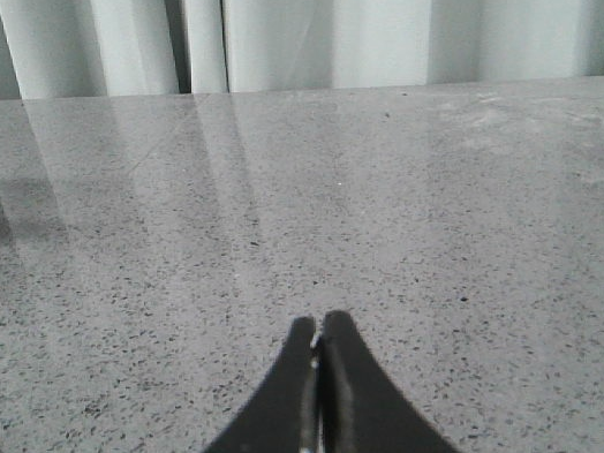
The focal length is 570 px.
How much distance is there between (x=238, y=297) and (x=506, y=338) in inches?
5.07

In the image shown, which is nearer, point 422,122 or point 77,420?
point 77,420

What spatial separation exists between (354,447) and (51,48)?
723mm

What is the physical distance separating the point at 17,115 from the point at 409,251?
50.3 centimetres

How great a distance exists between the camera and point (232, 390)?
23.2 centimetres

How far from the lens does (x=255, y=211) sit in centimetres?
37.7

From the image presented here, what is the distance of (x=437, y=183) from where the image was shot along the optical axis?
1.295 ft

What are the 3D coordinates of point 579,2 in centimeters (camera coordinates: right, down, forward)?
(29.1, -23.4, 58.3)

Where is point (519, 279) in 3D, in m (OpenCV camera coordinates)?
(0.109, 0.027, 0.285)

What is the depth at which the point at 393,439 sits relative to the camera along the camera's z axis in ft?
0.234

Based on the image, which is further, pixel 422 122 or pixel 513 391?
pixel 422 122

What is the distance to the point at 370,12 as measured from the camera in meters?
0.612

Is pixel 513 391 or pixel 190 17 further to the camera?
pixel 190 17

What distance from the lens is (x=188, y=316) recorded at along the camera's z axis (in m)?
0.279

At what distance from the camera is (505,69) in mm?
636

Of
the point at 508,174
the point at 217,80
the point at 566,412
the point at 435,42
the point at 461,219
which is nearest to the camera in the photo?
the point at 566,412

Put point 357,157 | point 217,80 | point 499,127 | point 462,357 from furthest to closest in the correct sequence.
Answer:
1. point 217,80
2. point 499,127
3. point 357,157
4. point 462,357

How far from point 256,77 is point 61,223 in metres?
0.340

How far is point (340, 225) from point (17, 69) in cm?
52.8

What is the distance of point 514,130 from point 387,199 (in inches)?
6.80

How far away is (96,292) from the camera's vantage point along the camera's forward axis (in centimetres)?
30.5

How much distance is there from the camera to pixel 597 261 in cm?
29.4

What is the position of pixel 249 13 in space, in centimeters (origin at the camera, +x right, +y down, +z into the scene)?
(-5.8, -23.5, 62.1)
